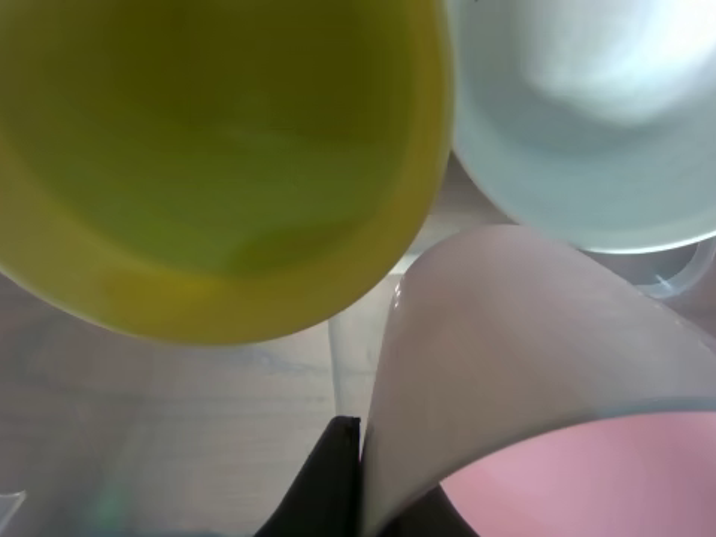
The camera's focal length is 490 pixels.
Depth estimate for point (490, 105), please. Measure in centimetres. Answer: Roughly 17.6 cm from the viewpoint.
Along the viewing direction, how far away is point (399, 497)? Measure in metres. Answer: About 0.061 m.
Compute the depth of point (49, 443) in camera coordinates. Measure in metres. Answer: Around 0.272 m.
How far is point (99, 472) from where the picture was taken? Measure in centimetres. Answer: Its depth is about 28.6 cm.
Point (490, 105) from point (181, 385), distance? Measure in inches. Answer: 7.9 in
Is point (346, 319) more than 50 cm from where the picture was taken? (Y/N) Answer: N
